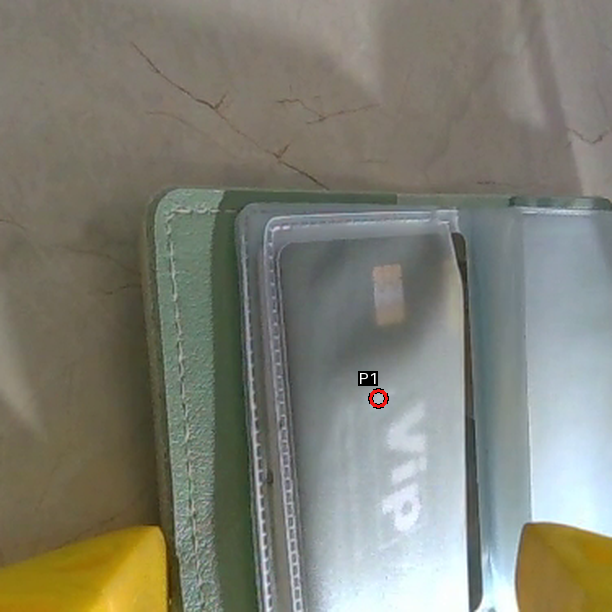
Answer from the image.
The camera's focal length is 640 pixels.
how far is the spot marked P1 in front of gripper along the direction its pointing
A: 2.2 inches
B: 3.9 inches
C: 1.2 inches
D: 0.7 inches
C
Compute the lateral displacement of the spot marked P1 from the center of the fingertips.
right by 0.3 inches
